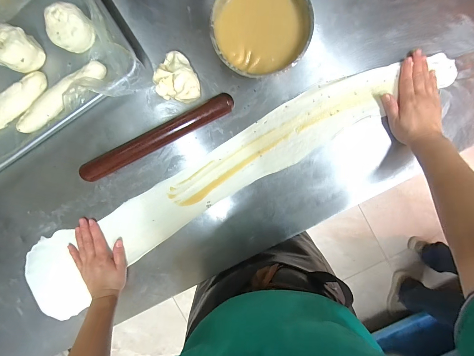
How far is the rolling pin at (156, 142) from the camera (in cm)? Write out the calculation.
Edges: (80, 177), (232, 99)
Physical size ≈ 33.1 cm
Apparent size = √((232 − 80)² + (177 − 99)²) = 171 px
Focal length ≈ 230 px
Depth = focal length × physical size / apparent size = 230 × 33.1 / 171 = 44.5 cm
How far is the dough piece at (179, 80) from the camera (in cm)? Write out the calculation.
Edges: (177, 50), (177, 101)
Physical size ≈ 9.6 cm
Apparent size = 101 − 50 = 51 px
Depth = focal length × physical size / apparent size = 230 × 9.6 / 51 = 43.3 cm
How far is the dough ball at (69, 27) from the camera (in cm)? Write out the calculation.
Edges: (45, 29), (94, 29)
Physical size ≈ 8.9 cm
Apparent size = 94 − 45 = 49 px
Depth = focal length × physical size / apparent size = 230 × 8.9 / 49 = 41.8 cm
